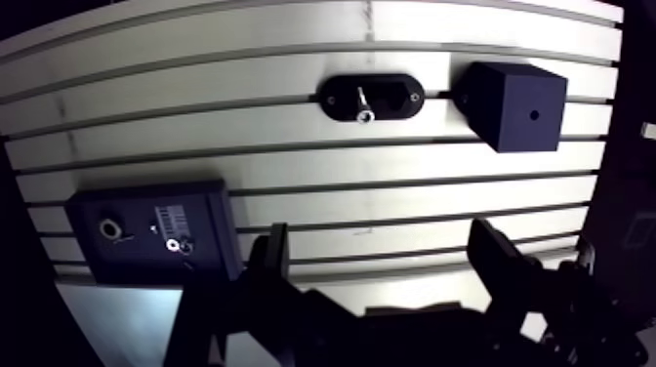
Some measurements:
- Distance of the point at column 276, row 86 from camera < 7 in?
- no
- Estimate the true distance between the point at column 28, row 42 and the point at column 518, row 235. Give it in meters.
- 0.663 m
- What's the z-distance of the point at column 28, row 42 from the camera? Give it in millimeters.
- 314 mm
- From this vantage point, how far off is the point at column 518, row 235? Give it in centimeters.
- 45.2 cm
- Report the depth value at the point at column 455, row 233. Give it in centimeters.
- 44.3 cm
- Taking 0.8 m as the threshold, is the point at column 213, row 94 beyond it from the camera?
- no
